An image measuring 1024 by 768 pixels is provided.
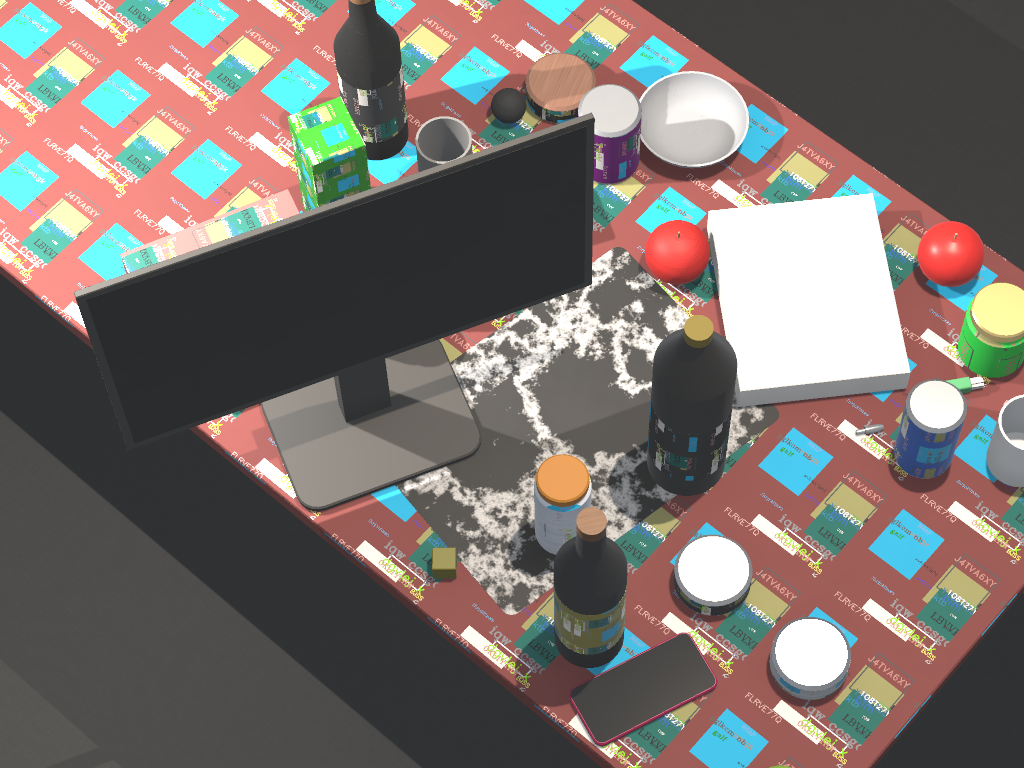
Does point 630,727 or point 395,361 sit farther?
point 395,361

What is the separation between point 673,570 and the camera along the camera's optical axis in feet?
9.237

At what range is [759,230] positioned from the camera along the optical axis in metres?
2.967

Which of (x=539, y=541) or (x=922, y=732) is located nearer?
(x=539, y=541)

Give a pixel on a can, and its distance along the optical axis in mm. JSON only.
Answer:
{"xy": [930, 428], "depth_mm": 2755}

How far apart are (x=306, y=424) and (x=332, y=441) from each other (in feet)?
0.122

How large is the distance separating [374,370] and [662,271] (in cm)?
36.6

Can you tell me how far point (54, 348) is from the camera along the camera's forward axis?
12.465 ft

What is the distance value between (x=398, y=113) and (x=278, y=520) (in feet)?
2.813

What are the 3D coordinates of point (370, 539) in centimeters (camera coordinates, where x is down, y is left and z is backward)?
(17.3, 15.7, -284.0)

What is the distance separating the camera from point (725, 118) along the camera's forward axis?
10.098ft

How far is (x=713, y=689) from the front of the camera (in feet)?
9.014

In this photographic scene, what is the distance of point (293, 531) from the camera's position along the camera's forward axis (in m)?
3.654

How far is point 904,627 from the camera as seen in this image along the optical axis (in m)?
2.779

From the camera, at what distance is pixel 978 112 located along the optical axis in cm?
396.2

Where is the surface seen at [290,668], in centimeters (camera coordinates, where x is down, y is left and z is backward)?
(39.6, 30.9, -355.8)

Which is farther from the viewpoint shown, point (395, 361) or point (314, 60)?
point (314, 60)

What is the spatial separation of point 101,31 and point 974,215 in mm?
1416
